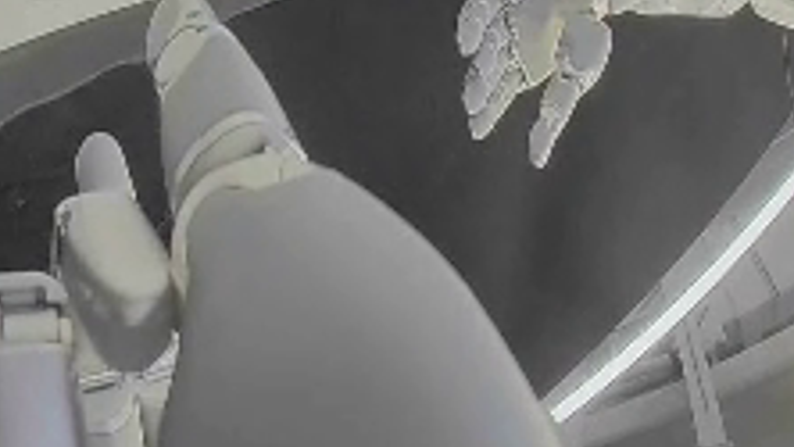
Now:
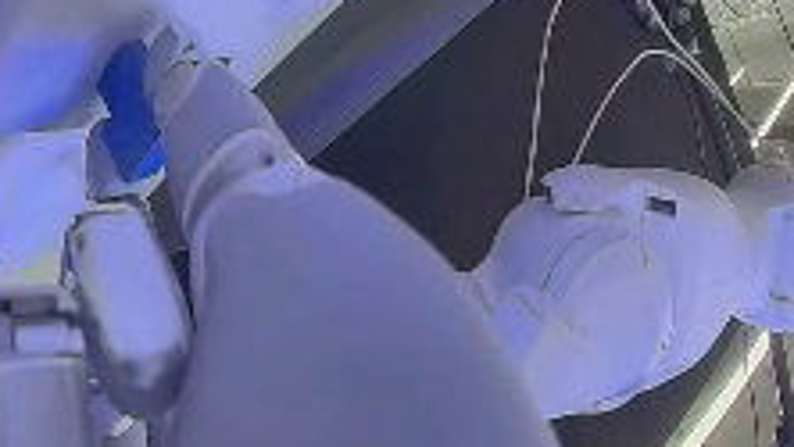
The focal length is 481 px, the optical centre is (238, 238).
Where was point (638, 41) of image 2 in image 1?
out of view
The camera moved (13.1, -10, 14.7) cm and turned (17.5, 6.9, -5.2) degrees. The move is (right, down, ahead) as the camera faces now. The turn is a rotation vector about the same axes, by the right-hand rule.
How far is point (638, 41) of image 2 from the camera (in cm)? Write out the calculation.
Match in image 1: out of view, so can't triangulate
Estimated depth ≈ 51.9 cm
